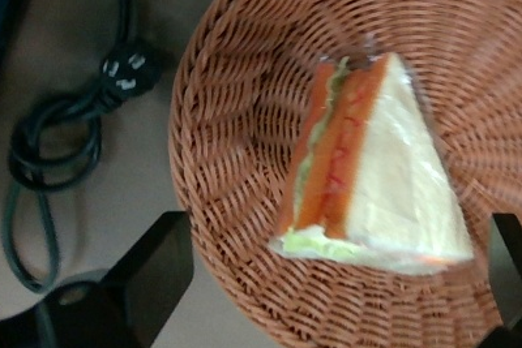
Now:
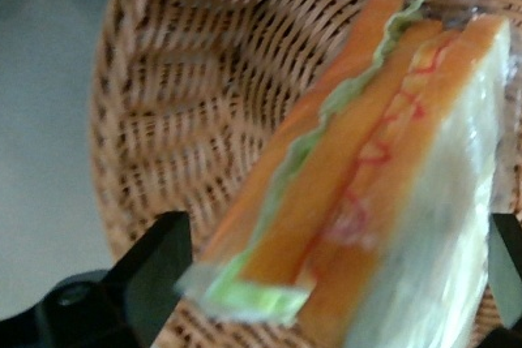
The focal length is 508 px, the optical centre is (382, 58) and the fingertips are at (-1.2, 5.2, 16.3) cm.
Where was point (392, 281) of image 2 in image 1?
[364, 203]
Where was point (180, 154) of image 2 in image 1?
[246, 218]
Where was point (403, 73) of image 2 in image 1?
[346, 107]
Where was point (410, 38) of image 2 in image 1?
[347, 85]
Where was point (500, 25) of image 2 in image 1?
[388, 60]
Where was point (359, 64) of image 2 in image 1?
[320, 113]
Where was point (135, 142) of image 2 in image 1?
[216, 220]
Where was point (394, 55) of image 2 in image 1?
[339, 99]
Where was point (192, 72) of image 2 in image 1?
[232, 163]
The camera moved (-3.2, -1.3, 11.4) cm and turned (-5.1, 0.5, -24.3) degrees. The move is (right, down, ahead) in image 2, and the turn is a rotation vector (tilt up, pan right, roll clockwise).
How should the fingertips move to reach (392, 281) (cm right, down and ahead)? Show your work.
In image 1: (364, 203)
Lens distortion: small
With the camera's turn undone = (364, 203) rotated by (5.1, -0.5, 24.3) degrees = (312, 136)
Parallax in y = 136 − 281 = -145 px
Pixels from centre = 136 − 58 = 78 px
Depth = (focal length × move down − pixels from centre × move ahead) ÷ parallax = (508 × (-1.3) − 78 × 11.4) ÷ (-145) = (-660.4 − 889.2) ÷ (-145) = -1549.6 ÷ (-145) = 10.7 cm
Right of the camera = (x − centre x) × depth ÷ focal length = (392 − 382) × 10.7 ÷ 508 = 0.2 cm
Down from the camera = (y − centre y) × depth ÷ focal length = (281 − 58) × 10.7 ÷ 508 = 4.7 cm
Offset = (right, down, depth) − fingertips = (0.2, 4.7, 10.7) − (-1.2, 5.2, 16.3) = (1.4, -0.5, -5.6) cm
Between the fingers? no
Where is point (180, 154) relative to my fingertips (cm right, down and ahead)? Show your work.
In image 1: (246, 218)
Lens distortion: small
With the camera's turn undone = (246, 218) rotated by (5.1, -0.5, 24.3) degrees = (200, 102)
Parallax in y = 102 − 154 = -52 px
Pixels from centre = 102 − 58 = 44 px
Depth = (focal length × move down − pixels from centre × move ahead) ÷ parallax = (508 × (-1.3) − 44 × 11.4) ÷ (-52) = (-660.4 − 501.6) ÷ (-52) = -1162 ÷ (-52) = 22.3 cm
Right of the camera = (x − centre x) × depth ÷ focal length = (180 − 382) × 22.3 ÷ 508 = -8.9 cm
Down from the camera = (y − centre y) × depth ÷ focal length = (154 − 58) × 22.3 ÷ 508 = 4.2 cm
Offset = (right, down, depth) − fingertips = (-8.9, 4.2, 22.3) − (-1.2, 5.2, 16.3) = (-7.7, -1.0, 6.0) cm
Between the fingers? no
